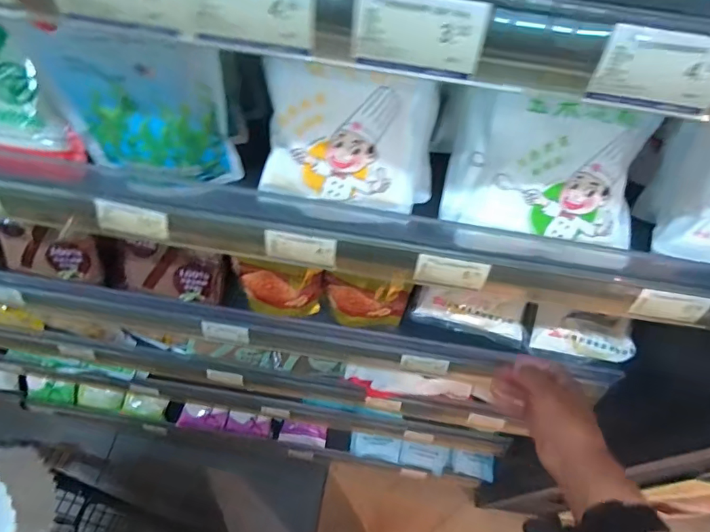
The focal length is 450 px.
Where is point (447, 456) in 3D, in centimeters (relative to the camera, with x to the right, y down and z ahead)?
(22.6, 46.2, 109.1)

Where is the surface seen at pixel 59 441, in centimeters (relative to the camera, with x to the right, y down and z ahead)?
(-78.5, 47.0, 123.8)

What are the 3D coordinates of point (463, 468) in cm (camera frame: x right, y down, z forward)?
(26.5, 49.2, 109.2)

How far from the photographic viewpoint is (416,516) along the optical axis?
1188 millimetres

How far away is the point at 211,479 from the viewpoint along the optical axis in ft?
3.872

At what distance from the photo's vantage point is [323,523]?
3.862ft

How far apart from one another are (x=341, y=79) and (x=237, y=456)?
1.113 metres

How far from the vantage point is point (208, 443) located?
1.177 metres

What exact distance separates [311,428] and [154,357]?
44.2 cm

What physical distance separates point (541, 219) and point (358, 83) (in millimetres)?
188

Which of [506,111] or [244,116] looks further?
[244,116]

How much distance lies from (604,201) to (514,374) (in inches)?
8.80

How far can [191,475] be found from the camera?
118.7 centimetres

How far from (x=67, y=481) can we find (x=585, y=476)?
100.1 cm

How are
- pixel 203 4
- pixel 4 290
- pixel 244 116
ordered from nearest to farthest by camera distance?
1. pixel 203 4
2. pixel 244 116
3. pixel 4 290

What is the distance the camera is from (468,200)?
0.404 meters

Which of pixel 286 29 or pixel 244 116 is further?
pixel 244 116

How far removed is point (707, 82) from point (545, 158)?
13.9cm

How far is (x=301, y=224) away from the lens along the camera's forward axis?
41.2cm

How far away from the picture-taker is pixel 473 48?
23.0cm

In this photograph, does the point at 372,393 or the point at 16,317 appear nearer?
the point at 372,393

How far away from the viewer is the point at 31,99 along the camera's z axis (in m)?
0.393

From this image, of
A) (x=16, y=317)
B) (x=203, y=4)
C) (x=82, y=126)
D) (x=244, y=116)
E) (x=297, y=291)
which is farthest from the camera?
(x=16, y=317)
